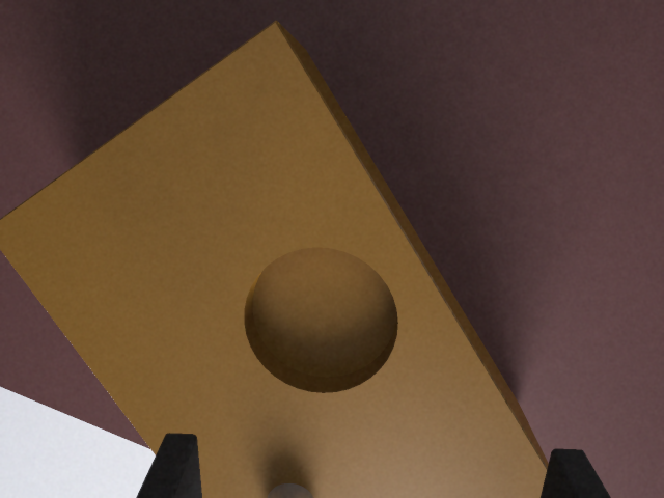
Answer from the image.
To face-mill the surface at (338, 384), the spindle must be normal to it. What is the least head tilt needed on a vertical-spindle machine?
90 deg
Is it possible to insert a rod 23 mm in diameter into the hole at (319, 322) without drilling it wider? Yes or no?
yes
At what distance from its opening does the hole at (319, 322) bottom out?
10 mm
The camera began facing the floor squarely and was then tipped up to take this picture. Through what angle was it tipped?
15 deg
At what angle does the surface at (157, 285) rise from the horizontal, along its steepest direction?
0 deg
